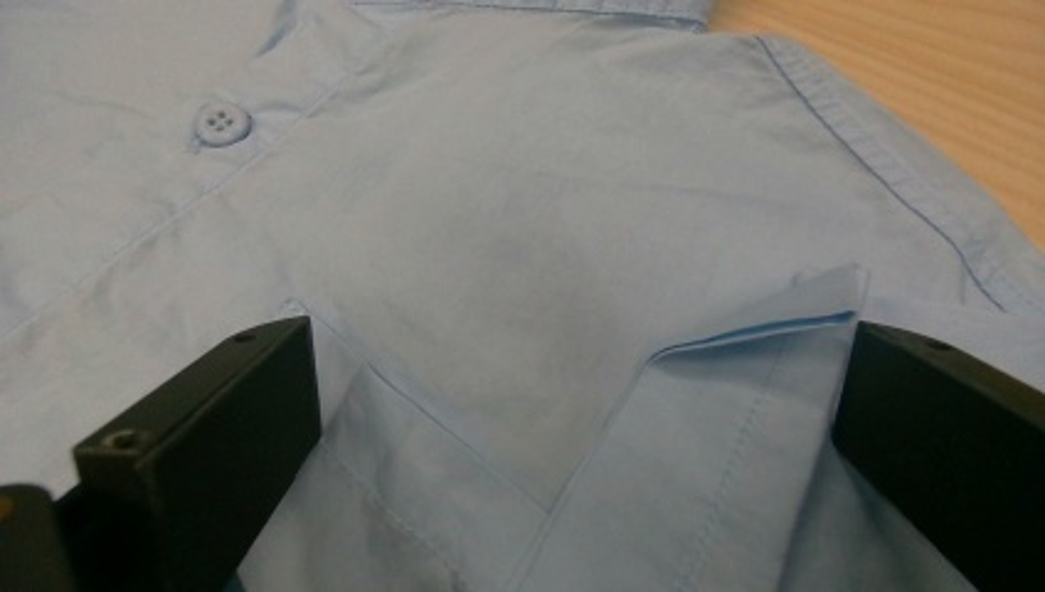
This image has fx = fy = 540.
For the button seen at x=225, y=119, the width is 1.2 cm.
